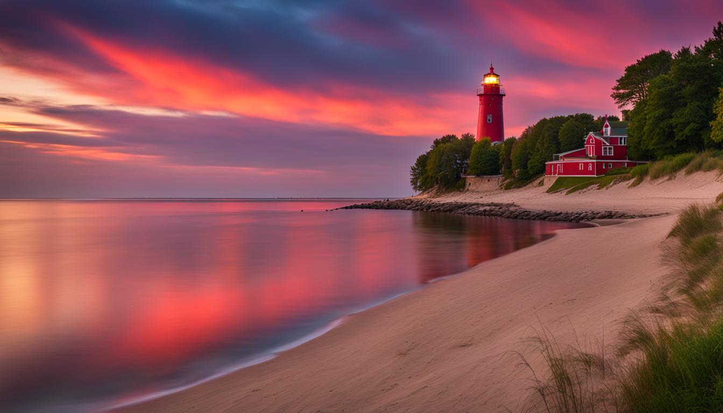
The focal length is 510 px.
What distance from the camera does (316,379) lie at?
22.4 feet

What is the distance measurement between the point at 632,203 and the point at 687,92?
2061 centimetres

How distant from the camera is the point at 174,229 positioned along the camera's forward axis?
51.3 meters

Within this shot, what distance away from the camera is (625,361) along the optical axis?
531 centimetres

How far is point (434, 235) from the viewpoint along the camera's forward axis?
36844 mm

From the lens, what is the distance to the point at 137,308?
14.2 m

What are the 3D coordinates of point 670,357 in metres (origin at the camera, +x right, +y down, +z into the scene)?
(2.73, 1.34, 4.46)

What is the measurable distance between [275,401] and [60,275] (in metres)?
19.4

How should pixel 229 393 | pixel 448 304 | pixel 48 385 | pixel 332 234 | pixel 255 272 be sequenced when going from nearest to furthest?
pixel 229 393 → pixel 48 385 → pixel 448 304 → pixel 255 272 → pixel 332 234

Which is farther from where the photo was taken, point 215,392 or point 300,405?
point 215,392

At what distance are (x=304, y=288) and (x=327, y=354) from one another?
8483 mm

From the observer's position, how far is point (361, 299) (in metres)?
14.8

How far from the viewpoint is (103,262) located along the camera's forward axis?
1021 inches

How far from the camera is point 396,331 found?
30.0 ft

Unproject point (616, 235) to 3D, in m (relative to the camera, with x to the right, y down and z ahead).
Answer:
(10.32, 1.16, 20.42)

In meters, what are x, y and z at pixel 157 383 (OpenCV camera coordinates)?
(-3.25, 2.83, 8.06)

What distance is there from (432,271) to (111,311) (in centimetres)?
1106

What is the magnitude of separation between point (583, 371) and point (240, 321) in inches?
341

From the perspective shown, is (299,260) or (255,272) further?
(299,260)

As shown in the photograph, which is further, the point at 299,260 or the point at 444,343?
the point at 299,260

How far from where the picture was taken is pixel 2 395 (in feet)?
25.2

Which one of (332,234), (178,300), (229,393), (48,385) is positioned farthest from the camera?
(332,234)

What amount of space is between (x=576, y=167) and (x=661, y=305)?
70.1 metres
